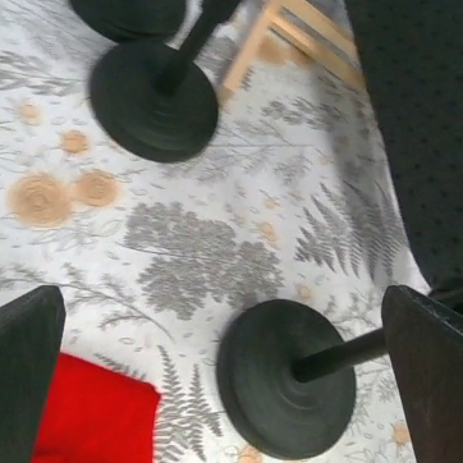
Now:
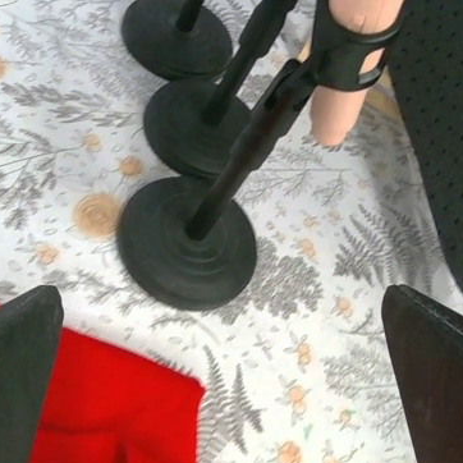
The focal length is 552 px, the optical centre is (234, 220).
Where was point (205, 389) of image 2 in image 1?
[160, 393]
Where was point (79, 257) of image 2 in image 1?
[17, 250]
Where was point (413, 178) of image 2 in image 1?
[376, 154]
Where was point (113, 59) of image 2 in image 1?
[52, 14]
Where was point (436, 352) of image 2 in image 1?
on the gripper
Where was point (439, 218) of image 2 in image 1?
[404, 201]
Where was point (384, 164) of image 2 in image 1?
[346, 138]
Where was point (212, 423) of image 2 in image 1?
[169, 431]
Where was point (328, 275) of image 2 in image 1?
[289, 261]
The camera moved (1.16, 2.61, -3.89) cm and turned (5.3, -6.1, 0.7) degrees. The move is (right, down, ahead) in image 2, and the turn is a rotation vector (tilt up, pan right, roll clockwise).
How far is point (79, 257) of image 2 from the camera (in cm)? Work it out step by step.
Same point in image 1: (17, 250)
Lens distortion: small
With the camera's turn undone = (17, 250) rotated by (-5.3, 6.1, -0.7) degrees = (81, 302)
Shift in y = 302 − 257 = 45 px
Pixels from centre = 302 − 220 = 82 px
Depth = (focal length × move down − pixels from centre × move ahead) / shift = (552 × 2.61 − 82 × (-3.89)) / 45 = (1440.72 − (-318.98)) / 45 = 1759.7 / 45 = 39.1 cm
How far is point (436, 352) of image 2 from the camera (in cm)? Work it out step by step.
Same point in image 1: it moves with the camera, so can't triangulate
Depth ≈ 11.2 cm
